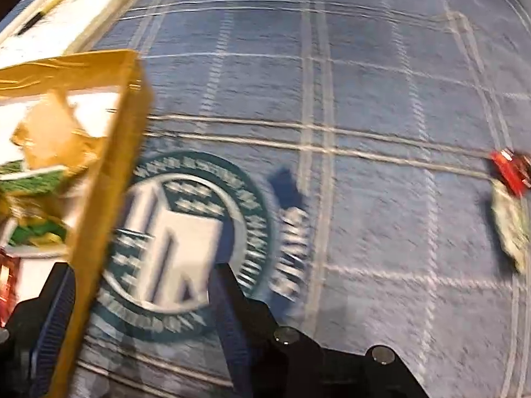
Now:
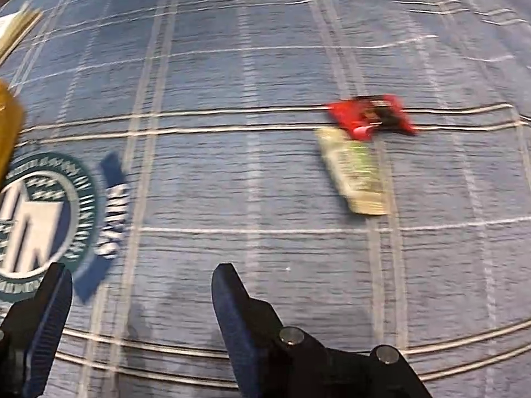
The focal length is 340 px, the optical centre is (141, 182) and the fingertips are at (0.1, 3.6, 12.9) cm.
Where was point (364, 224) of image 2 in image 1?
[511, 280]
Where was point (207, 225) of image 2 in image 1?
[390, 268]
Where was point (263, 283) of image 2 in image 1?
[435, 333]
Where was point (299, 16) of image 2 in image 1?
[447, 47]
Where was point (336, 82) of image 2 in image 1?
[489, 128]
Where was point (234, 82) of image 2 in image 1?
[403, 108]
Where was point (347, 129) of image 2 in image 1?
[506, 183]
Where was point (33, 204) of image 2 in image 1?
[178, 216]
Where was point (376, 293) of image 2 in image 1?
[512, 347]
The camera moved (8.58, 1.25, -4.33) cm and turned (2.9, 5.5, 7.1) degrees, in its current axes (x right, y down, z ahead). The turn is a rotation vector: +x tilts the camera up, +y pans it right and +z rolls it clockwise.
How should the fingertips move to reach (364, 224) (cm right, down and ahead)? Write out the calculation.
Same point in image 1: (511, 280)
Lens distortion: too large to triangulate
Depth ≈ 16.0 cm
Right of the camera ≈ 12.5 cm
Down from the camera ≈ 2.3 cm
From the fingertips = (right, down, depth) - fingertips = (12.5, 2.3, 16.0) - (0.1, 3.6, 12.9) = (12.4, -1.3, 3.1) cm
Is that point where the fingertips would close? no
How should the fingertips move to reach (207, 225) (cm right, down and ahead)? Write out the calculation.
Same point in image 1: (390, 268)
Lens distortion: too large to triangulate
Depth ≈ 19.3 cm
Right of the camera = (x - centre x) × depth / focal length = (207 - 141) × 19.3 / 340 = 3.7 cm
Down from the camera = (y - centre y) × depth / focal length = (225 - 182) × 19.3 / 340 = 2.4 cm
From the fingertips = (right, down, depth) - fingertips = (3.7, 2.4, 19.3) - (0.1, 3.6, 12.9) = (3.6, -1.2, 6.4) cm
Is that point where the fingertips would close? no
